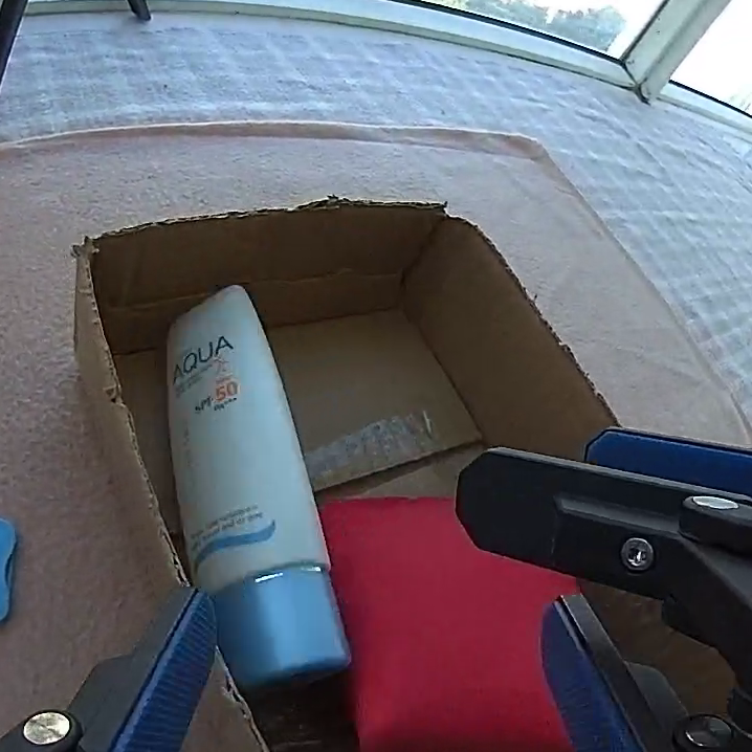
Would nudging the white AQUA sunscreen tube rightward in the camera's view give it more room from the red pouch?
no
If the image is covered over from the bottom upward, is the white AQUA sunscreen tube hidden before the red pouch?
no
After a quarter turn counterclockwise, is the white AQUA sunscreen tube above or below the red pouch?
below
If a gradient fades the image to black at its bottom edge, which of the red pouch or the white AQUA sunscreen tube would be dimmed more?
the red pouch
